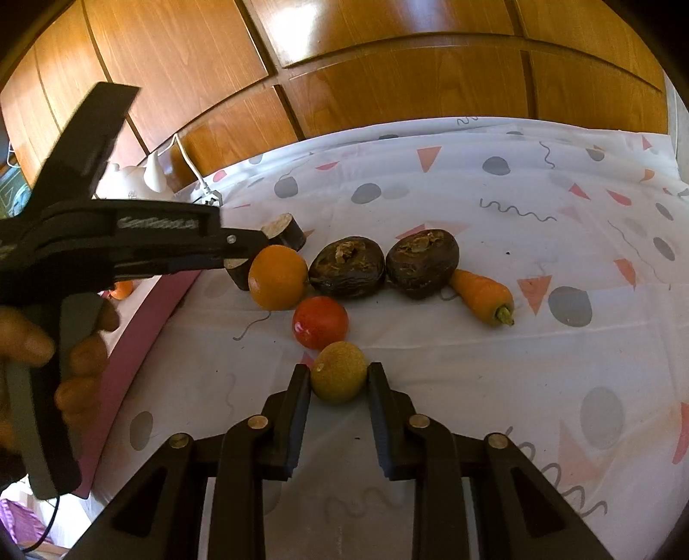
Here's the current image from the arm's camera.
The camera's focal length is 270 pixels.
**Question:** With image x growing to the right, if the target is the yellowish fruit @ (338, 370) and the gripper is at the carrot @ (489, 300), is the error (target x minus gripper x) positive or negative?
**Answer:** negative

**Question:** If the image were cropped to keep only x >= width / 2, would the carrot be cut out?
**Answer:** no

